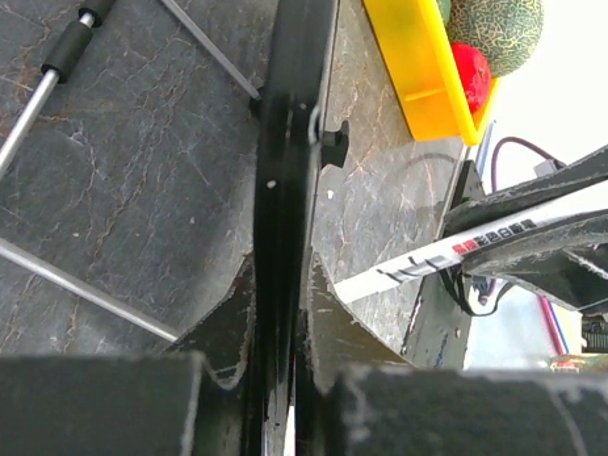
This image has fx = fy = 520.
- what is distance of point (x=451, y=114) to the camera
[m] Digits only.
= 0.471
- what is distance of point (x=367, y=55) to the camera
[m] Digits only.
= 0.448
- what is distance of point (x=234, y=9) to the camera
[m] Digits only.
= 0.297
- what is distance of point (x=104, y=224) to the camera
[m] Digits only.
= 0.208
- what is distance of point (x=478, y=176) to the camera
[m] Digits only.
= 0.663
